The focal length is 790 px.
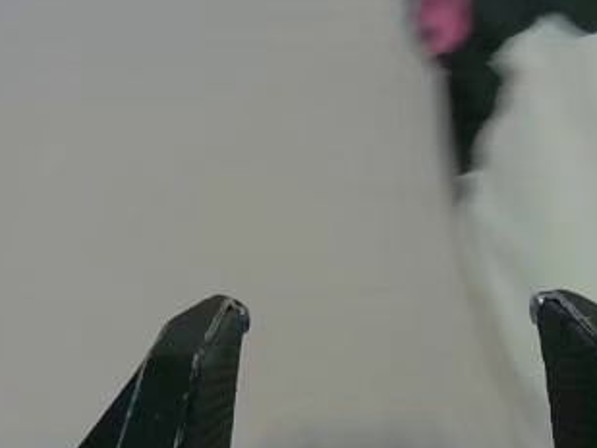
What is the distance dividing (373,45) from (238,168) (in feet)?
0.341

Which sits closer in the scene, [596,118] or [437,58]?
[596,118]

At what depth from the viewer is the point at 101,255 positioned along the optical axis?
16.00 inches

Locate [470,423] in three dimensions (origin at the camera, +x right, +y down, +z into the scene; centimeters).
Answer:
(7.3, 8.5, 33.3)

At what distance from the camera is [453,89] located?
406 mm

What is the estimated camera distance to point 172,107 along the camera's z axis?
449 millimetres

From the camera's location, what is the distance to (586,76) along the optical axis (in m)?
0.379

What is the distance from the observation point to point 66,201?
0.429 m

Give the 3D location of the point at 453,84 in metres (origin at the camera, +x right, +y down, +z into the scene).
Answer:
(0.080, -0.072, 0.407)

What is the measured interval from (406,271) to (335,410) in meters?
0.072

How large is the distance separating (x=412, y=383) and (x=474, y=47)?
0.174m

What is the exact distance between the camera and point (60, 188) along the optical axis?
435mm

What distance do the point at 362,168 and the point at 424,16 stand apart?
0.098m

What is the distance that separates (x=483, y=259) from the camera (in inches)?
13.88

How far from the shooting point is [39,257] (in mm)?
414

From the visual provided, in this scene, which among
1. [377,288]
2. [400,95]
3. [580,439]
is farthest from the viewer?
[400,95]

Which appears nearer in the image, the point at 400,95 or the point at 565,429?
the point at 565,429

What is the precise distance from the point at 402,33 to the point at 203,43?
11.7 cm

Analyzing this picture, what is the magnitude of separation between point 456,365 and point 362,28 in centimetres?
20.6

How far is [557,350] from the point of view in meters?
0.106

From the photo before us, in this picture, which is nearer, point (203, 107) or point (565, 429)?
point (565, 429)

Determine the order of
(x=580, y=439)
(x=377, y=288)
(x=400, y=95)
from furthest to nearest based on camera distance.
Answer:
1. (x=400, y=95)
2. (x=377, y=288)
3. (x=580, y=439)

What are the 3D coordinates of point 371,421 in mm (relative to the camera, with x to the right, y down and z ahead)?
(32, 85, 341)
